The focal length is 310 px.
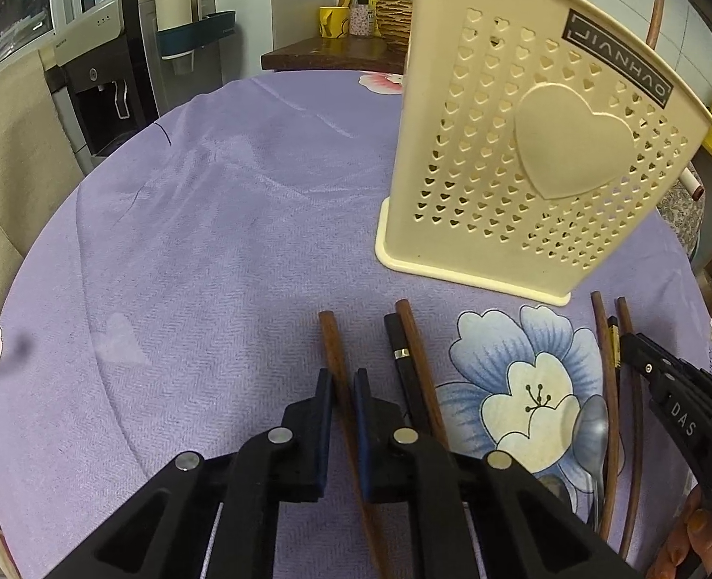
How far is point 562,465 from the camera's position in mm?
108

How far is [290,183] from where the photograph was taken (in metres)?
0.201

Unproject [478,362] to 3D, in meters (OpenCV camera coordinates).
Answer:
(0.061, 0.036, 0.139)

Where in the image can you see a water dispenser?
(98, 80)

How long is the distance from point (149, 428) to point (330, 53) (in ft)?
2.236

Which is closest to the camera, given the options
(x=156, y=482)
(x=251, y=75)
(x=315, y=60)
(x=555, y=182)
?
(x=156, y=482)

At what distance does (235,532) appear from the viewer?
0.040 meters

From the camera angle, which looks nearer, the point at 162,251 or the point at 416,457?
the point at 416,457

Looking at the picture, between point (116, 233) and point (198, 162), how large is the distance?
0.089 meters

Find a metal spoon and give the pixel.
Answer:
(591, 432)

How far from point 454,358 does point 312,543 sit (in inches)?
4.17

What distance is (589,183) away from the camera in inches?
3.69

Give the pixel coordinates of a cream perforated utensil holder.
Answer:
(534,164)

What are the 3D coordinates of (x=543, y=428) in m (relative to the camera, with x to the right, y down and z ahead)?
(0.095, 0.068, 0.120)

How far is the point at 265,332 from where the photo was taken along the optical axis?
0.454ft

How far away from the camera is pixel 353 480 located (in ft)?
0.345

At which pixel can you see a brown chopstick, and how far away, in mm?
(333, 342), 135 mm

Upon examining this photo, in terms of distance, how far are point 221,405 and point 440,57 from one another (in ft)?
0.516

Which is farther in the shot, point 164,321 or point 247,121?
point 247,121

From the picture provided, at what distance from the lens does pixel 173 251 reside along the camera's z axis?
0.526 ft

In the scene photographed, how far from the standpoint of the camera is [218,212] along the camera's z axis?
0.180 metres
